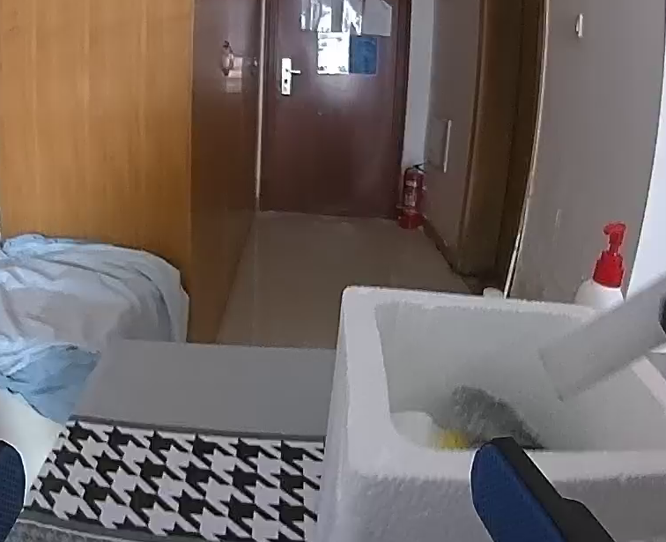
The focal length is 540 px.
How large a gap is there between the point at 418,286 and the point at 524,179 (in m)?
0.86

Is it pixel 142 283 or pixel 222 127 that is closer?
pixel 142 283

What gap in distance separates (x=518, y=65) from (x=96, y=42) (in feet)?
7.16

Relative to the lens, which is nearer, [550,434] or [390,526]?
[390,526]

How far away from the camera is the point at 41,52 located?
1.22m

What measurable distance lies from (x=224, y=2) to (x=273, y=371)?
1.62 m

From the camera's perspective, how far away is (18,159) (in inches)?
51.66

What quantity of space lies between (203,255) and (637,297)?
61.72 inches

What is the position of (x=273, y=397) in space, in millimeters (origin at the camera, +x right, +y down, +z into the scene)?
(-54, 119, 499)

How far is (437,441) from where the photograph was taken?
1.002ft

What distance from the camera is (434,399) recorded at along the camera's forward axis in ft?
1.11

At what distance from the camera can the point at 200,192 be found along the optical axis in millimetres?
1522

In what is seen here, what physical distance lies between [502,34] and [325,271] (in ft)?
5.29

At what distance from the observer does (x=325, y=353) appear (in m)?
0.58

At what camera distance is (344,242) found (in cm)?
343.8

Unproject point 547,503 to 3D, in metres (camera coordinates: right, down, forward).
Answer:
(0.040, 0.041, 0.087)

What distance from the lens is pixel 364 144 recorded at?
3.88m

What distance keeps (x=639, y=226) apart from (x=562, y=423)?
1.33 meters

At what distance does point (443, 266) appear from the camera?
10.474 ft

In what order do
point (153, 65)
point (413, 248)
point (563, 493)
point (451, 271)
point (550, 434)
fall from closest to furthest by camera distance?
1. point (563, 493)
2. point (550, 434)
3. point (153, 65)
4. point (451, 271)
5. point (413, 248)

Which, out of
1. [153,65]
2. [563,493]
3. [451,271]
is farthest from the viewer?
[451,271]

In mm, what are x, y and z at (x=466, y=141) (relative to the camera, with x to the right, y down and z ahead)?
(773, -730, 2974)

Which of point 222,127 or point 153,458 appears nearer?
point 153,458
